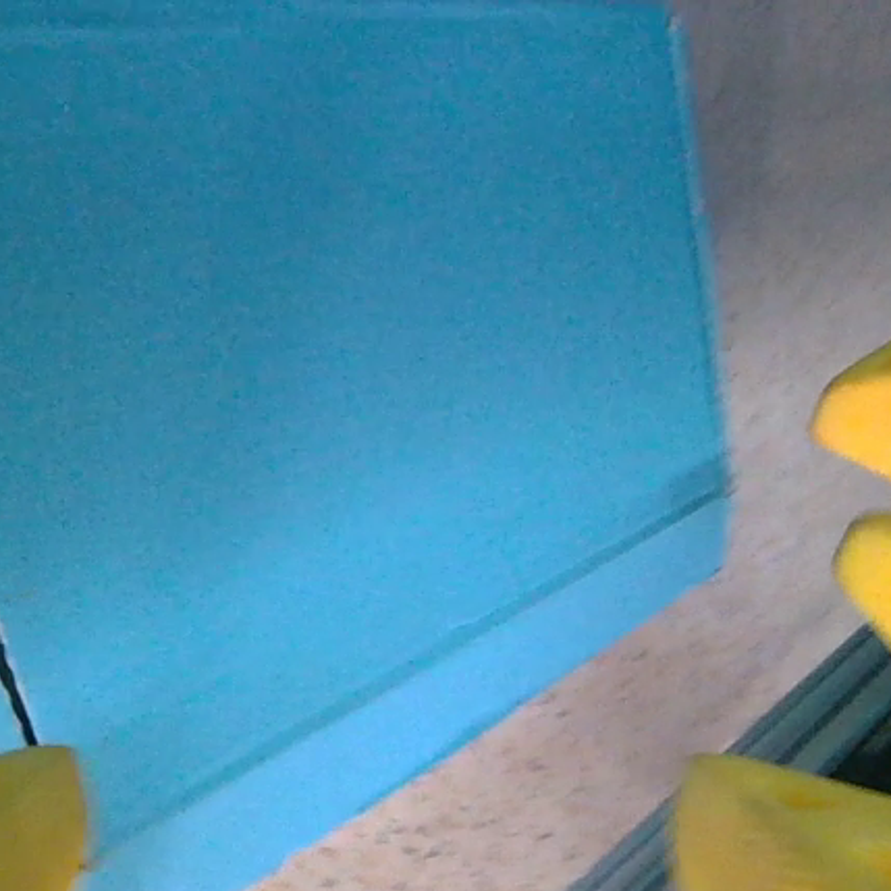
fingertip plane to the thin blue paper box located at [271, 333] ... 7.1 cm
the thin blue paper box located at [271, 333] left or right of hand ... Left
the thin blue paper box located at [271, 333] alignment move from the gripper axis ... 1.9 cm left, 3.4 cm up
